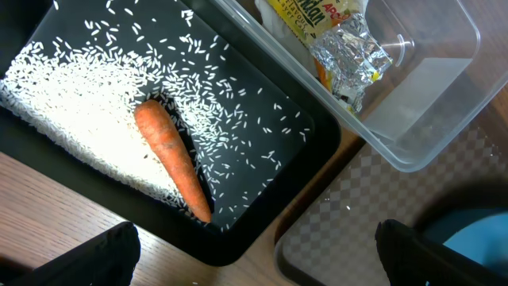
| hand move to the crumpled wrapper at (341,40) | Right 0.073 m, up 0.055 m, forward 0.161 m. |
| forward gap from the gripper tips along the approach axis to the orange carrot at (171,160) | 0.132 m. |
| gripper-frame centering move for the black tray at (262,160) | Right 0.007 m, down 0.063 m. |
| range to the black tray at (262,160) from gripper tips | 0.179 m. |
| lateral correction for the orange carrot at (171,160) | Left. |
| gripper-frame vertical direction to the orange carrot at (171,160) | Down. |
